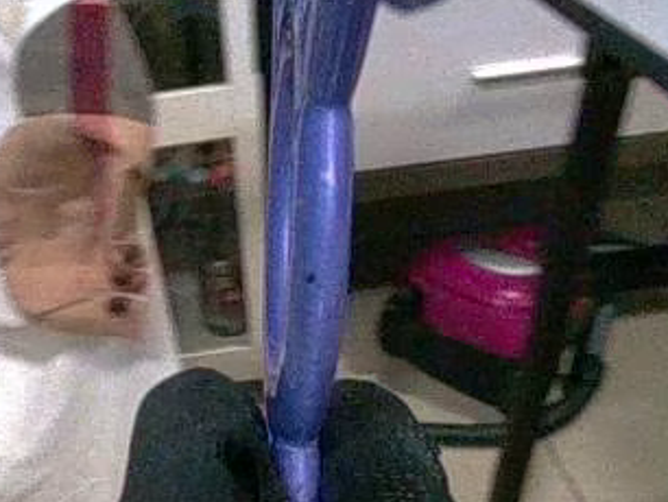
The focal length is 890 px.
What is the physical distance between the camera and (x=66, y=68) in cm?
38.0

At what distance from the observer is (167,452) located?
0.074 m

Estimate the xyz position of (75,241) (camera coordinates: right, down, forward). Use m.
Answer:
(-0.125, -0.005, 0.418)

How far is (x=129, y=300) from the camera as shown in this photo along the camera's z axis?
1.414 feet

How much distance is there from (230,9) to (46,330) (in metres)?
0.519

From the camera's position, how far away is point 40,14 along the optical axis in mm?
374

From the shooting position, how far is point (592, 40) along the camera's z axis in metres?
0.496

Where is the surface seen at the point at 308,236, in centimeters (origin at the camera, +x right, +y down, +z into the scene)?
(-0.2, -0.1, 7.8)

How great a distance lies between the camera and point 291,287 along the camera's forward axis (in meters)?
0.080

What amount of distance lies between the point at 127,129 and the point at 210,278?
28.33 inches

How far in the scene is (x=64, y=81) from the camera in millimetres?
381

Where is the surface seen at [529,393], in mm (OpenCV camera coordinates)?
(176, 132, 835)

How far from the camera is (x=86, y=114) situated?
1.258ft

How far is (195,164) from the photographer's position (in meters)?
1.012
